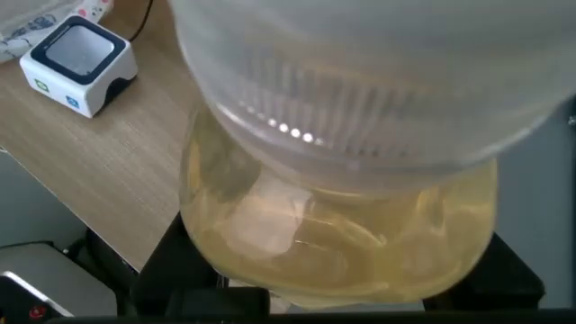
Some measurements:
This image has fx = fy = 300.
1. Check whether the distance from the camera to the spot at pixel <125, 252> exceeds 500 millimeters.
no
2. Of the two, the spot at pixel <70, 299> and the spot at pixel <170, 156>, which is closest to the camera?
the spot at pixel <170, 156>
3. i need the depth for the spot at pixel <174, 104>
476 millimeters
